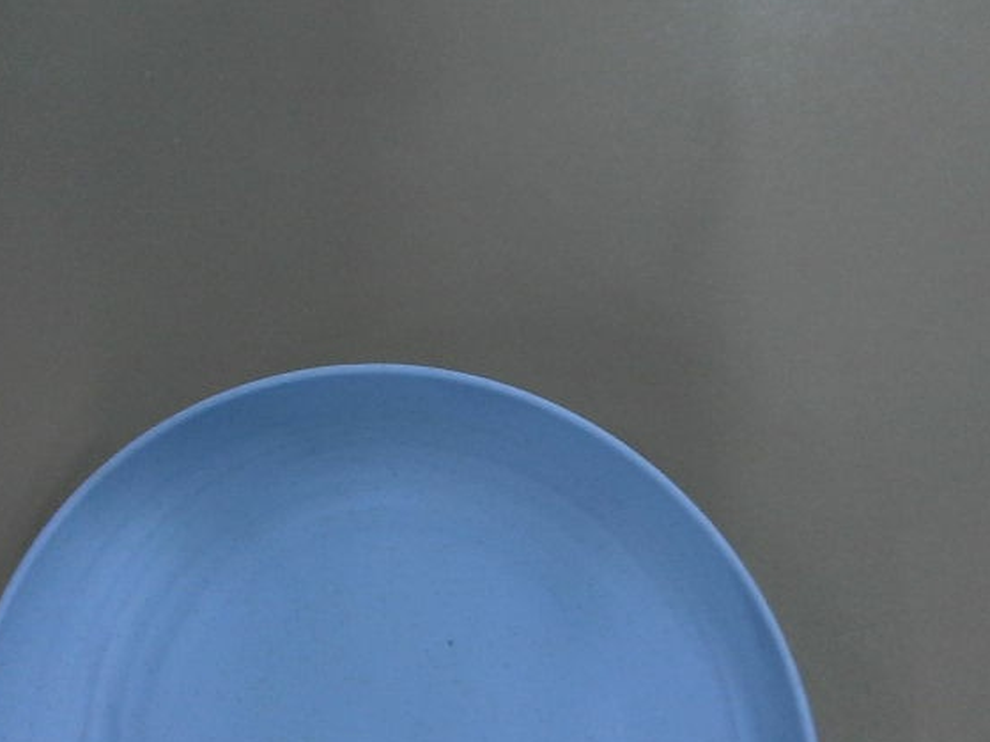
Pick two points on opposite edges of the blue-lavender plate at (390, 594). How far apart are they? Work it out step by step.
True span ~ 19.8 cm
Edges: (6, 593), (758, 593)
Span in the image = 758 - 6 = 752 px
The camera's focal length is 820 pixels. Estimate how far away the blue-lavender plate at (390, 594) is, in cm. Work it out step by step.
Distance from the camera = focal length * true span / span in the image = 820 * 19.8 / 752 = 21.6 cm
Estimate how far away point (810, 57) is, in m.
0.240
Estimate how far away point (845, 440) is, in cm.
23.4
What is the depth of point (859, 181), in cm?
23.7
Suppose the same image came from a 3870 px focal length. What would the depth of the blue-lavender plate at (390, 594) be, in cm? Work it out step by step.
Distance from the camera = focal length * true span / span in the image = 3870 * 19.8 / 752 = 101.9 cm
